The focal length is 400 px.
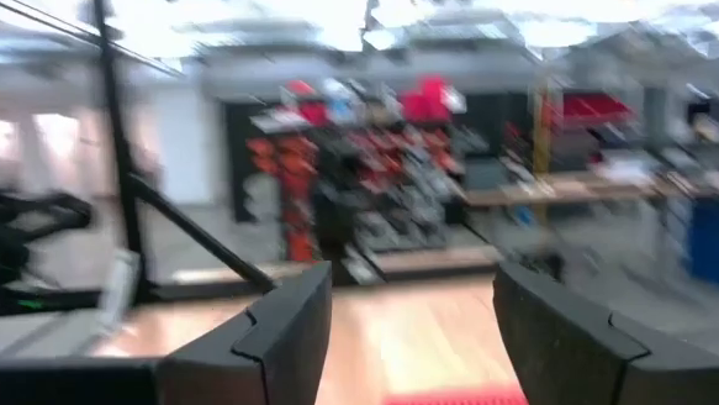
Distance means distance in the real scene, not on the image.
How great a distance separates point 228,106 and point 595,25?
3702mm

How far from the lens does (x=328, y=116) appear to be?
2.362 meters

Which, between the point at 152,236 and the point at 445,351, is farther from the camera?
the point at 152,236

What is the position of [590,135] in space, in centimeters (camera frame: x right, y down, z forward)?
(188.3, -54.8, 319.5)

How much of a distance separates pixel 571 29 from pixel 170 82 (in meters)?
4.114

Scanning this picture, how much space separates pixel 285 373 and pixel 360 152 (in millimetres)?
571

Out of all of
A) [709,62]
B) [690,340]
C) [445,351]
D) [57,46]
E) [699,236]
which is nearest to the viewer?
[445,351]

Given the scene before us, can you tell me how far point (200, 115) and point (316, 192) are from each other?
4.085 m

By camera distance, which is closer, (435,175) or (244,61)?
(435,175)

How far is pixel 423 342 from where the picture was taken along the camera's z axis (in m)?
0.549

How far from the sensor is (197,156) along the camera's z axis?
4307mm

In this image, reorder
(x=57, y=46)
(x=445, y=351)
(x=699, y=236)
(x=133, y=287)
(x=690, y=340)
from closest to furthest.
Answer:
(x=445, y=351) < (x=133, y=287) < (x=690, y=340) < (x=699, y=236) < (x=57, y=46)

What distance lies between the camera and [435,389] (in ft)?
1.459

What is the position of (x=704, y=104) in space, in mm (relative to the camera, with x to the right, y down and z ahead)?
(3209, -911, 3592)

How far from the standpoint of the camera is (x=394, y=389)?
0.450 meters

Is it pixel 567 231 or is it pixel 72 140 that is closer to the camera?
pixel 72 140

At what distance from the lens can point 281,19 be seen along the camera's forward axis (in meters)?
4.045

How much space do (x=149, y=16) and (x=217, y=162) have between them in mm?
1541

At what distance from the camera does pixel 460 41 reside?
158.22 inches

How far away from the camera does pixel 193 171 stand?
433.0cm

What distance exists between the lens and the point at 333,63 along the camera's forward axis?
4.123 meters

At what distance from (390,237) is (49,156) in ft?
9.299

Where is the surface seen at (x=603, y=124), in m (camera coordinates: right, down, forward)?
(2.220, -0.711, 3.552)
